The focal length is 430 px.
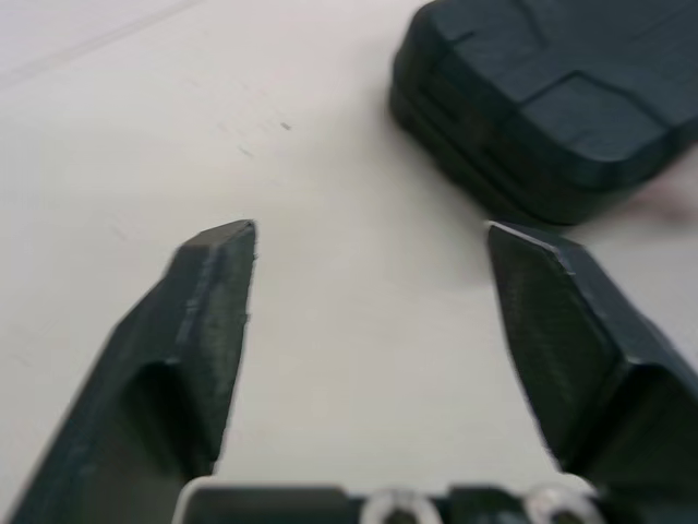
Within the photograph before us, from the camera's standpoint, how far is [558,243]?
0.074m

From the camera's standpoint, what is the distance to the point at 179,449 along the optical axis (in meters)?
0.064

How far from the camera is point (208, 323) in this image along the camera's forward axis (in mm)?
63

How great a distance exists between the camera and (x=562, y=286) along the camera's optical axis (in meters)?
0.067

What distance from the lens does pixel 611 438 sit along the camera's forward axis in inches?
2.44

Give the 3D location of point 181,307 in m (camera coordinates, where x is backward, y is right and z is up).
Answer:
(-0.061, -0.024, -0.007)

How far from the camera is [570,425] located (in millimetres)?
65

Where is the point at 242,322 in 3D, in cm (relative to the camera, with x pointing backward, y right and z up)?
(-8.3, -2.1, -1.2)

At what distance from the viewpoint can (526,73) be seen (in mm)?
200

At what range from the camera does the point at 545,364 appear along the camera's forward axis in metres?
0.071

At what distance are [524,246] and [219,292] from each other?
0.180ft

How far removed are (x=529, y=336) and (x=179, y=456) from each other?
61 millimetres

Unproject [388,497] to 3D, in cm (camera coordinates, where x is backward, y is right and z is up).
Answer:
(-6.1, 0.6, -3.4)

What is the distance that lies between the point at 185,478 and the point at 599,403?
0.062 metres

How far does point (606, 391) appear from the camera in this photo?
5.8 cm

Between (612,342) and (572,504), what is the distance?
0.076ft

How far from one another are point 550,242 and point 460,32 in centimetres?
17.2
